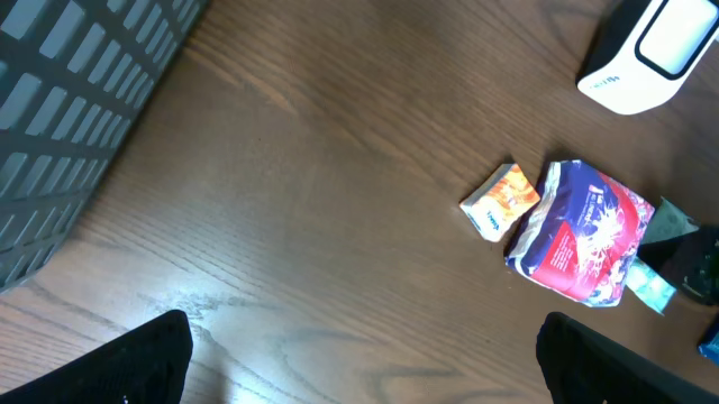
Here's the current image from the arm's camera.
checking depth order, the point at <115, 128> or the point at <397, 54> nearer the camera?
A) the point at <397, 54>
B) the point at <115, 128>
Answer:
B)
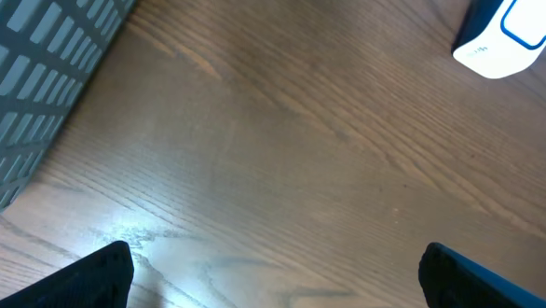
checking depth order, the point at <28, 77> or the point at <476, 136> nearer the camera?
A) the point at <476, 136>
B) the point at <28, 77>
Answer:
B)
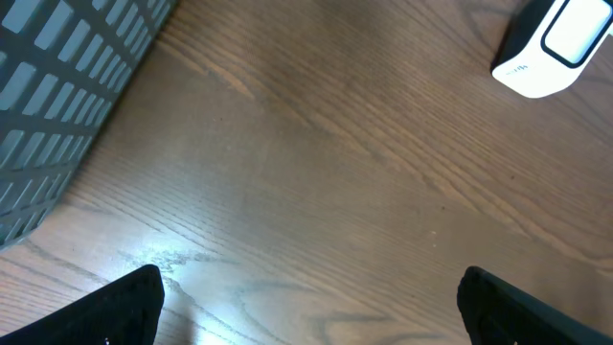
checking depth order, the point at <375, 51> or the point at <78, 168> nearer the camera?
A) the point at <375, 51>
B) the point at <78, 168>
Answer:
B)
